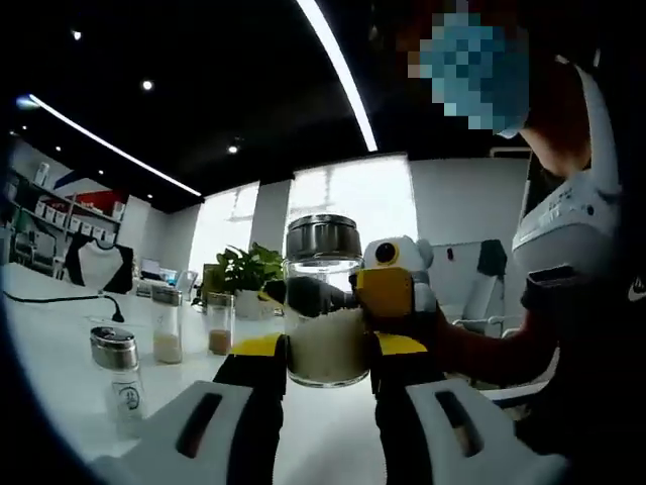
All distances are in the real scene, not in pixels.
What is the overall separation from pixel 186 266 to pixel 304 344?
4.587 meters

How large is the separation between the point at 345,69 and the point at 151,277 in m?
3.491

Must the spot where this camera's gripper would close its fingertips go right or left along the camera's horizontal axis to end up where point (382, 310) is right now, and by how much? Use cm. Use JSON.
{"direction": "right", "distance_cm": 2.7}

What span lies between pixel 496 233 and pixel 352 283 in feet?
8.343

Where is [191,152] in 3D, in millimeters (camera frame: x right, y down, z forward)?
(-2396, -1538, 2859)

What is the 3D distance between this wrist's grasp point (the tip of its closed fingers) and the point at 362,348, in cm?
3.3

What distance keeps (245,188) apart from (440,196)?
316.6 centimetres

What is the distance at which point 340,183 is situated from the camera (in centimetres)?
287.2

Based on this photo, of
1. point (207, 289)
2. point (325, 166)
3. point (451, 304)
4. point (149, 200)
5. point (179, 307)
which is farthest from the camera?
point (149, 200)

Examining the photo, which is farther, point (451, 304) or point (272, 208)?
point (272, 208)

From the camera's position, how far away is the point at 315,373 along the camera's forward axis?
0.088 metres

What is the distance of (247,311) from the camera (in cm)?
87.7

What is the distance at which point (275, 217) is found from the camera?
9.989 ft

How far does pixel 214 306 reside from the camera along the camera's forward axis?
0.353 meters

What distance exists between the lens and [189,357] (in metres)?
0.276

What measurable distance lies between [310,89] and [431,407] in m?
2.605

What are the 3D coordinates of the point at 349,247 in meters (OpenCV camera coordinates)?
(0.009, 0.003, 0.101)

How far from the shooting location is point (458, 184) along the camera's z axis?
2.167 m

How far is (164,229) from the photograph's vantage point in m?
4.162

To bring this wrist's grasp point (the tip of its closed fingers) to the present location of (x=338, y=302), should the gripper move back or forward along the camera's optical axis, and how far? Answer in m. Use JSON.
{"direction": "back", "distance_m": 0.028}

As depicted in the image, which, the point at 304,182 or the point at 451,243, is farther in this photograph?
the point at 304,182

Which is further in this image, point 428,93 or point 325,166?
point 325,166

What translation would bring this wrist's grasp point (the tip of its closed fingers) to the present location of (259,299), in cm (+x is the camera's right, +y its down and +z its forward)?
(-31.8, 21.6, 78.7)

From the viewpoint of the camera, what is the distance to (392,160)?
8.824 feet

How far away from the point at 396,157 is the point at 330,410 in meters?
2.976

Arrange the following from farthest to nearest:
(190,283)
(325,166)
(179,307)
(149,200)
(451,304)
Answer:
1. (149,200)
2. (325,166)
3. (190,283)
4. (451,304)
5. (179,307)

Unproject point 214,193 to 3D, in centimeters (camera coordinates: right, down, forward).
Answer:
(-235.5, -97.3, 380.0)
